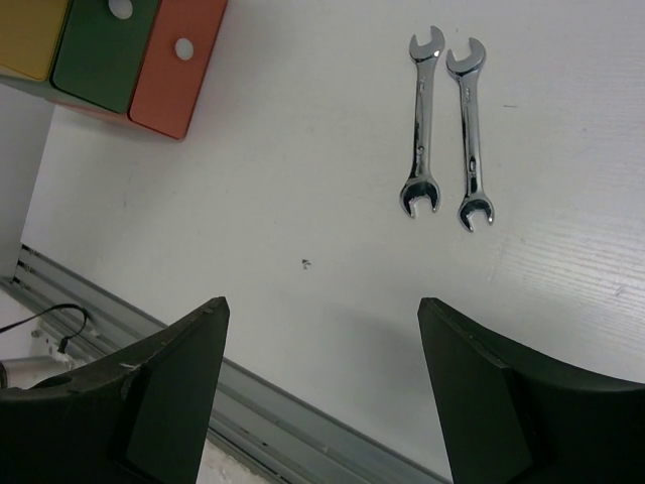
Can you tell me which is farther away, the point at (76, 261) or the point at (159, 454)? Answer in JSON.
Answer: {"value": "point at (76, 261)"}
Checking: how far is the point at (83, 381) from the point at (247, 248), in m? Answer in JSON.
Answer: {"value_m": 0.325}
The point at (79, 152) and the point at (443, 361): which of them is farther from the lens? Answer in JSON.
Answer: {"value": "point at (79, 152)"}
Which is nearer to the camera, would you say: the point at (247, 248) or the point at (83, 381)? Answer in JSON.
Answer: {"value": "point at (83, 381)"}
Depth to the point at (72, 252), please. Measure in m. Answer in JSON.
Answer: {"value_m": 0.568}
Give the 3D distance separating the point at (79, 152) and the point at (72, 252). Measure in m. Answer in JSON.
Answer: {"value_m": 0.152}
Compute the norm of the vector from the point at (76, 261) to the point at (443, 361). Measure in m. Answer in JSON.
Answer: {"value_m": 0.591}
